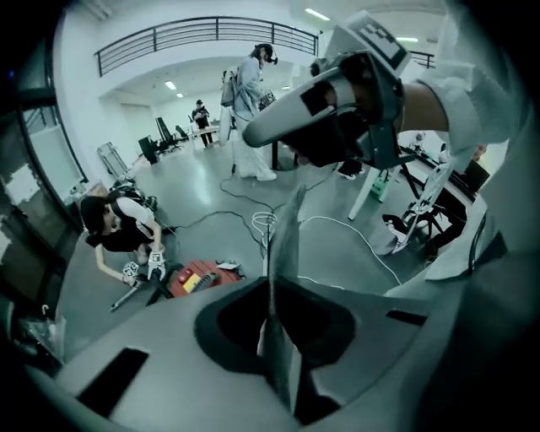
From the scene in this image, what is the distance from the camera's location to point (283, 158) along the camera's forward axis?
224.6cm

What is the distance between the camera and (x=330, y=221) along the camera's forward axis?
1150 mm

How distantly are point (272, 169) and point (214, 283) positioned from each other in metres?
1.789

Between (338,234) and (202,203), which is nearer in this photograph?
(338,234)

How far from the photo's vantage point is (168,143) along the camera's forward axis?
4.238 m

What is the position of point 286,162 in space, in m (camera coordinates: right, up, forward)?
(0.267, 0.905, 2.099)

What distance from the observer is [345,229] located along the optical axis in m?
1.080

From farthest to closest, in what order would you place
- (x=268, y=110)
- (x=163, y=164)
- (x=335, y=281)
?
(x=163, y=164) > (x=335, y=281) > (x=268, y=110)

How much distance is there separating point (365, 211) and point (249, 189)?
1.385 m

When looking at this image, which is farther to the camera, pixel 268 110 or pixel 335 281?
pixel 335 281

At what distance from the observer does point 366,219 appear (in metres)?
1.168

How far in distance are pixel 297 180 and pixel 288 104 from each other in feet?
5.464

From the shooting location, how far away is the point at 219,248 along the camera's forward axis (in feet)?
3.065

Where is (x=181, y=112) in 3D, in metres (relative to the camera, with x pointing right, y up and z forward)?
(-4.187, 4.810, 4.285)

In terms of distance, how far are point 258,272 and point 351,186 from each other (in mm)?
1648

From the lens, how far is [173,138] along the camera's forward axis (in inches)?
167.42

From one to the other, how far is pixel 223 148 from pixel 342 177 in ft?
8.665

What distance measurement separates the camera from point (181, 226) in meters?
1.072

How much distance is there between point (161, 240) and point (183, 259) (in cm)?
35.3

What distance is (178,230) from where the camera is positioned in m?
1.031

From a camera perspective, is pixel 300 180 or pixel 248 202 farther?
pixel 300 180

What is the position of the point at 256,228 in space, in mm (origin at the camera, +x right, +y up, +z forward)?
(-128, -117, 1086)

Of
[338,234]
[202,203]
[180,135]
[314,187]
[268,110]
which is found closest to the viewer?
[268,110]
